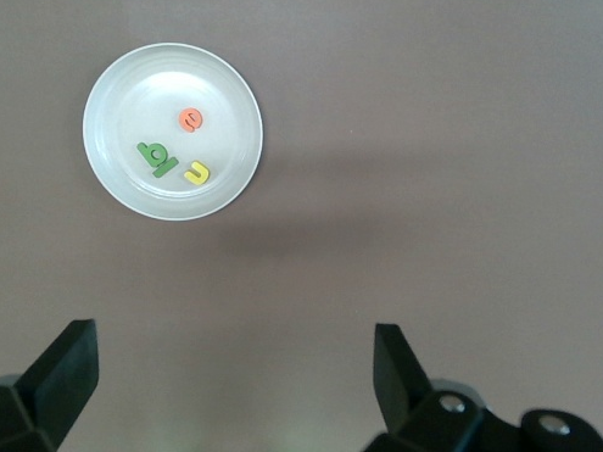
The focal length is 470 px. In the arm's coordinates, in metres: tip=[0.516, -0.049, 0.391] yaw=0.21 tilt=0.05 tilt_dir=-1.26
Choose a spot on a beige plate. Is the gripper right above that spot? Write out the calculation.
Beige plate: at (122, 99)
Going straight down, the gripper lands at: (256, 160)
Offset right in the picture ≈ -0.151 m
Offset up in the picture ≈ 0.068 m
Picture right, in the arm's axes = (cos(yaw), sin(yaw)) = (cos(0.21), sin(0.21)) = (0.978, 0.208)
Picture up, in the arm's axes = (-sin(yaw), cos(yaw)) = (-0.208, 0.978)
Move = offset right · picture right + offset up · picture up = -0.151 · (0.978, 0.208) + 0.068 · (-0.208, 0.978) = (-0.162, 0.035) m
Goal = tip + move = (0.516, -0.049) + (-0.162, 0.035) = (0.354, -0.014) m
Length of the move = √((-0.162)² + 0.035²) = 0.166 m
Lined up (within 0.02 m)? 0.166 ≥ 0.02, so no
